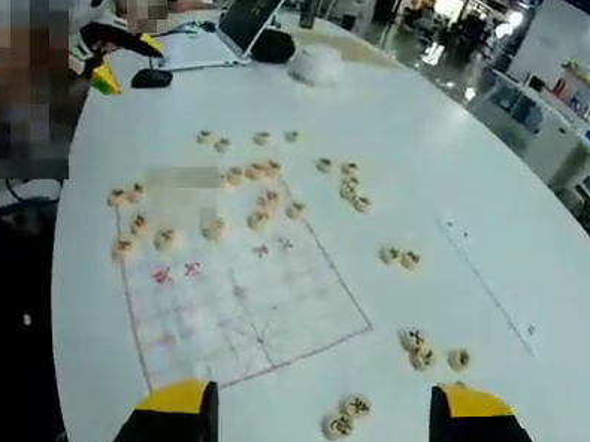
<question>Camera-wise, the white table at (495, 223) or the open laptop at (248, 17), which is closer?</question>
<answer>the white table</answer>
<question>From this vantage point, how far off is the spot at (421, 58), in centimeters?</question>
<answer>470.8 centimeters</answer>
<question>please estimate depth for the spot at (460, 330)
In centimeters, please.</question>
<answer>34.9 centimeters</answer>
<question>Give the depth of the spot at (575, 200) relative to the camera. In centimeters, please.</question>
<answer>207.1 centimeters</answer>
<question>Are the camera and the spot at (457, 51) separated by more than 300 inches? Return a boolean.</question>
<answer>false</answer>
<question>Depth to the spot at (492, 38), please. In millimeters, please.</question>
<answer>3685 millimeters</answer>
